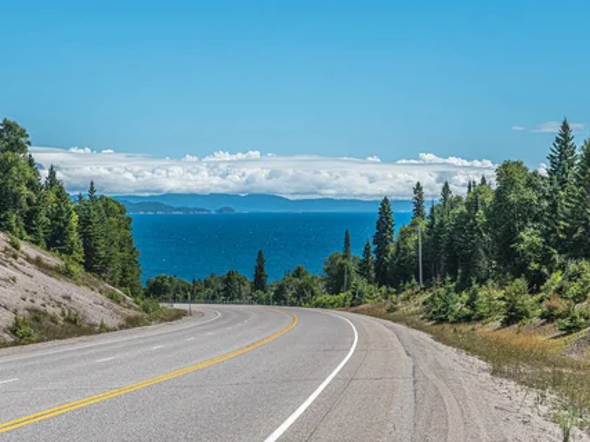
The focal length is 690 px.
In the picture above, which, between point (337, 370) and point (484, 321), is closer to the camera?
point (337, 370)

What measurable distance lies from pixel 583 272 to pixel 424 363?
23757 millimetres

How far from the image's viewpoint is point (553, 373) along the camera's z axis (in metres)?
18.8

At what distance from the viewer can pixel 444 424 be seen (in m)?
10.5

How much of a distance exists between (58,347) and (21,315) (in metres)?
7.74

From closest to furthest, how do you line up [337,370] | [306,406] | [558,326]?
1. [306,406]
2. [337,370]
3. [558,326]

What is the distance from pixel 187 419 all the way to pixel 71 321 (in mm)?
28712

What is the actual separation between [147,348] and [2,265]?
20.5 m

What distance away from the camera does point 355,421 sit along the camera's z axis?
35.0 feet

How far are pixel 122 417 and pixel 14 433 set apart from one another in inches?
66.6

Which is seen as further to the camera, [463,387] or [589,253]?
[589,253]

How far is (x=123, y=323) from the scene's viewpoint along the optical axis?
4349cm

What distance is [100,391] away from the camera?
1328 centimetres

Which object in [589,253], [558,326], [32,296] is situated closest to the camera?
[558,326]

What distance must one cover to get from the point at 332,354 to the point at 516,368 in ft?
19.1

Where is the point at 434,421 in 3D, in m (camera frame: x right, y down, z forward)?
(2.15, 3.10, 10.71)

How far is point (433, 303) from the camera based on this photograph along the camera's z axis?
58612 mm

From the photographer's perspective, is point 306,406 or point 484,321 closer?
point 306,406

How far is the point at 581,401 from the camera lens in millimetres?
14189

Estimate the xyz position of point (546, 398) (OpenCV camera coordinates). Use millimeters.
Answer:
(5298, 3737, 14615)

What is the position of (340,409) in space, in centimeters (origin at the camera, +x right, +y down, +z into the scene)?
(77, 320, 1179)

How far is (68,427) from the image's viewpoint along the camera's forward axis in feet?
32.1

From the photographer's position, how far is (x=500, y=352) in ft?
81.7
